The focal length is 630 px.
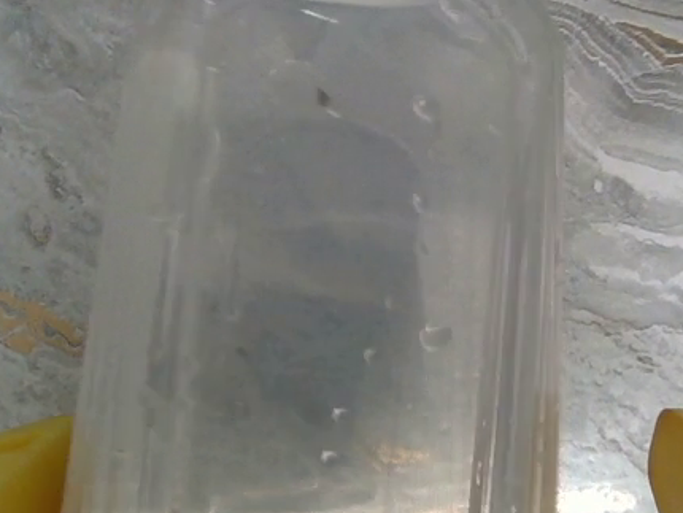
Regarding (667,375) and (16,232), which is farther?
(667,375)

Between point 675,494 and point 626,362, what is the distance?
0.202 feet

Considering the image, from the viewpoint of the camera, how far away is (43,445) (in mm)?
82

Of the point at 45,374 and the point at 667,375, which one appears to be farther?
the point at 667,375

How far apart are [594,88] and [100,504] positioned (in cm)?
12.9

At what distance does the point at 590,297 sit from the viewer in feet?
0.468

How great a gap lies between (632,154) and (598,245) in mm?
23

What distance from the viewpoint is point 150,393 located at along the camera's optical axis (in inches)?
2.96

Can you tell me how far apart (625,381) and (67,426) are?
119 millimetres

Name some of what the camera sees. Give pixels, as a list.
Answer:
- clear bottle (332, 278)

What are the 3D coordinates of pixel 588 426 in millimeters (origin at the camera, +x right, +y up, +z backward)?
(57, -39, -144)

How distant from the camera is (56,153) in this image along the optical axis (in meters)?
0.123

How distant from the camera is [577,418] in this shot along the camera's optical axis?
0.469 ft

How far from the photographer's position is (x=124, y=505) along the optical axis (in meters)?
0.073

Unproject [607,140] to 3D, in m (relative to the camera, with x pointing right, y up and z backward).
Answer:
(0.062, 0.027, -0.142)

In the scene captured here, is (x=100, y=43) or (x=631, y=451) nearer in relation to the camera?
(x=100, y=43)

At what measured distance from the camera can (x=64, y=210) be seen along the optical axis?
0.123 m

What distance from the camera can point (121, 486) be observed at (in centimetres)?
7.3
